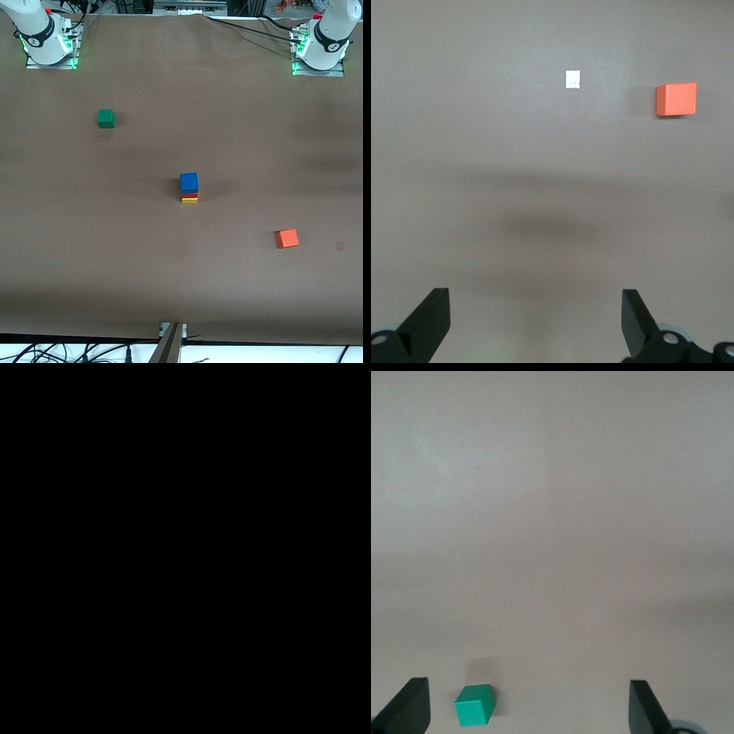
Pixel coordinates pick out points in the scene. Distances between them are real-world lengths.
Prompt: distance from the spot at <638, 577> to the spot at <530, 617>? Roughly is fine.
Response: About 187 millimeters.

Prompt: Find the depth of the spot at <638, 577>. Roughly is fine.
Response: About 536 millimeters.

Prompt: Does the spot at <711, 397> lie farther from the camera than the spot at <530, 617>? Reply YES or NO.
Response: NO.

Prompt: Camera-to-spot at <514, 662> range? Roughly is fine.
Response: About 585 millimeters.

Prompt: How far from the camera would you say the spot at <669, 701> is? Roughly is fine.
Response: About 569 millimeters.

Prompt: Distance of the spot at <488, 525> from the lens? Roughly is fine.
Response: About 547 millimeters.

